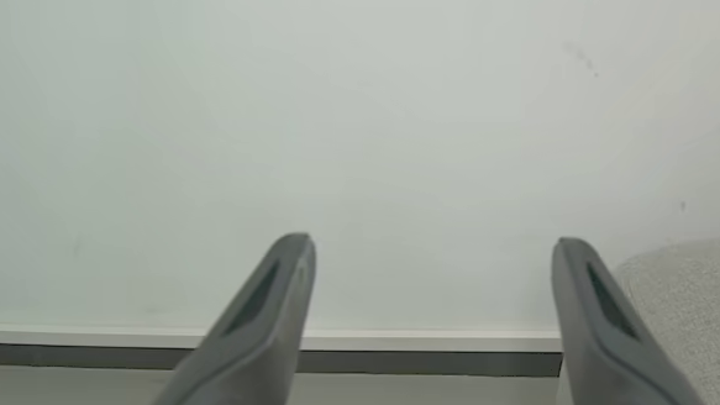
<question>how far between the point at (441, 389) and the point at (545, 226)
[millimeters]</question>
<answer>Straight line: 270 mm.</answer>
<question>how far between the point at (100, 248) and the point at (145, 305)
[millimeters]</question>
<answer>Straight line: 96 mm.</answer>
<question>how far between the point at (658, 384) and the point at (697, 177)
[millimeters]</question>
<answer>Straight line: 673 mm.</answer>
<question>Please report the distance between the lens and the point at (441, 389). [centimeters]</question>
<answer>The point at (441, 389) sits about 80.3 cm away.</answer>
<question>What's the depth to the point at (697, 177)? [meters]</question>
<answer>0.645 m from the camera.</answer>
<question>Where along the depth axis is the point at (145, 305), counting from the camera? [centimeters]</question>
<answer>86.2 cm or so.</answer>
